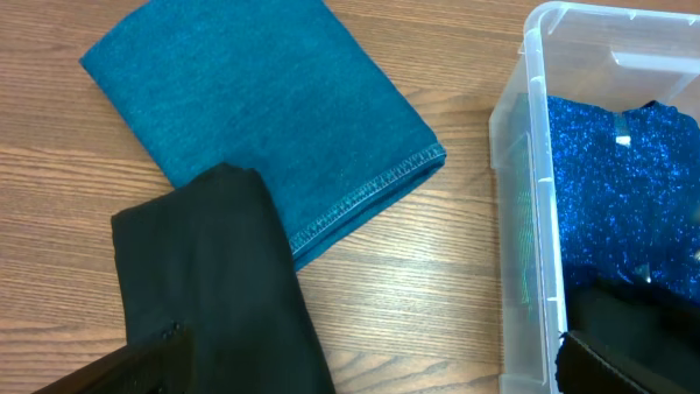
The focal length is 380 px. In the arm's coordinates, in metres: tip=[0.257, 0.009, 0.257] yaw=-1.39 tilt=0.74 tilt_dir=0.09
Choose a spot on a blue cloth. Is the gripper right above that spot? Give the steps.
Blue cloth: at (241, 82)
Going straight down, the gripper lands at: (348, 327)
Offset right in the image ≈ -0.108 m
Offset up in the image ≈ 0.218 m
Image right, in the arm's axes = (cos(yaw), sin(yaw)) = (cos(-1.39), sin(-1.39)) = (0.180, -0.984)
Image up, in the arm's axes = (-sin(yaw), cos(yaw)) = (0.984, 0.180)
Move = offset right × image right + offset up × image up = -0.108 × (0.180, -0.984) + 0.218 × (0.984, 0.180) = (0.195, 0.146) m
Goal = tip + move = (0.257, 0.009) + (0.195, 0.146) = (0.452, 0.155) m
Distance to move = √(0.195² + 0.146²) = 0.244 m
Lined up (within 0.02 m)? 0.244 ≥ 0.02, so no
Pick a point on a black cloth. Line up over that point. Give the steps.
Black cloth: at (207, 279)
Going straight down, the gripper lands at: (348, 327)
Offset right in the image ≈ -0.109 m
Offset up in the image ≈ 0.035 m
Image right, in the arm's axes = (cos(yaw), sin(yaw)) = (cos(-1.39), sin(-1.39)) = (0.180, -0.984)
Image up, in the arm's axes = (-sin(yaw), cos(yaw)) = (0.984, 0.180)
Move = offset right × image right + offset up × image up = -0.109 × (0.180, -0.984) + 0.035 × (0.984, 0.180) = (0.015, 0.114) m
Goal = tip + move = (0.257, 0.009) + (0.015, 0.114) = (0.272, 0.123) m
Distance to move = √(0.015² + 0.114²) = 0.115 m
Lined up already (within 0.02 m)? 0.115 ≥ 0.02, so no
